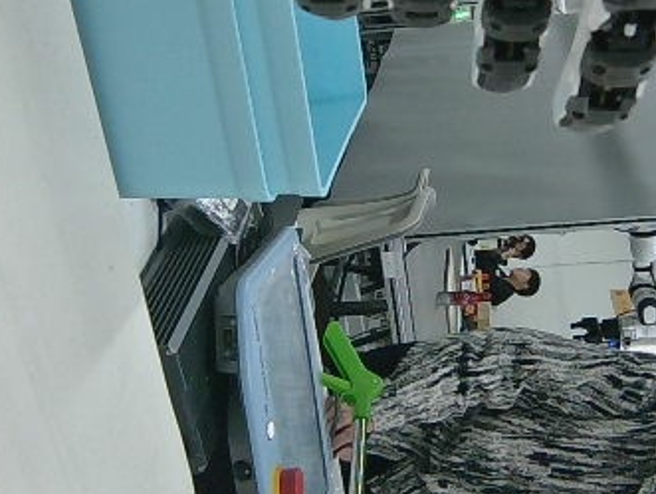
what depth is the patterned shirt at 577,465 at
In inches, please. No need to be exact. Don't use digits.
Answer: sixty-two inches
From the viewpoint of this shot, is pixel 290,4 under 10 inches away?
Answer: no
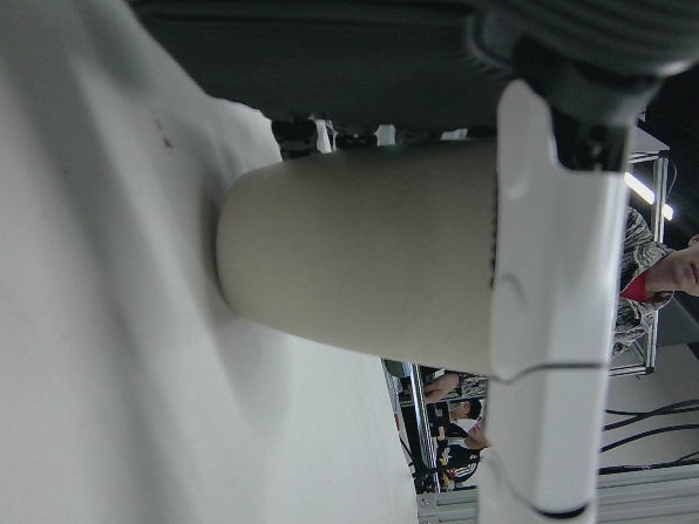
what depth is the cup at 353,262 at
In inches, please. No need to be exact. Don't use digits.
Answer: six inches
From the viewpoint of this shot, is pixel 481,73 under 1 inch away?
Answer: no
